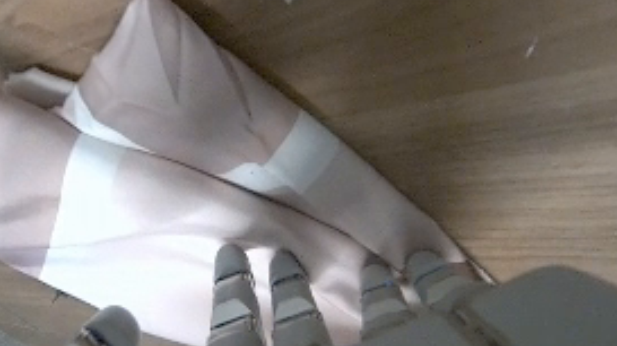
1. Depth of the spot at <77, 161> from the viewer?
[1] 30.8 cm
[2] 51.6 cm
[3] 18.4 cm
3
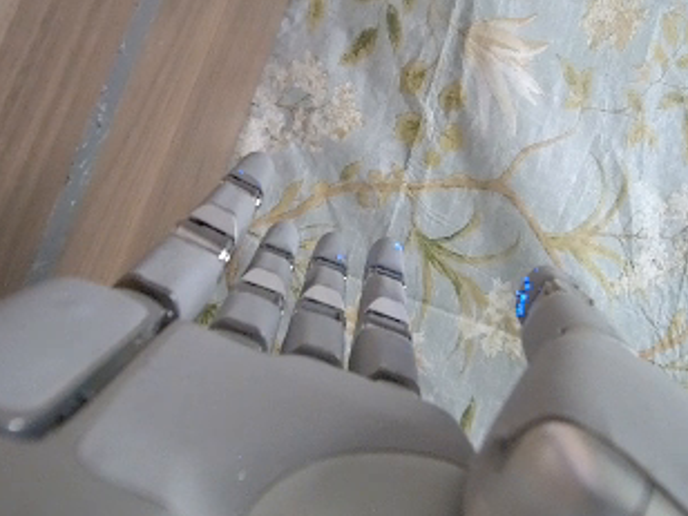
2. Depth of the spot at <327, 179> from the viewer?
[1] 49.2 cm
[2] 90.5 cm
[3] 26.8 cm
1
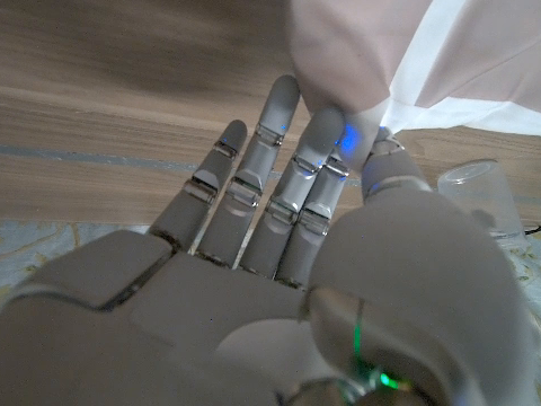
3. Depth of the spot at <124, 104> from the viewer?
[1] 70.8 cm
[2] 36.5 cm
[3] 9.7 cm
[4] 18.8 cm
4
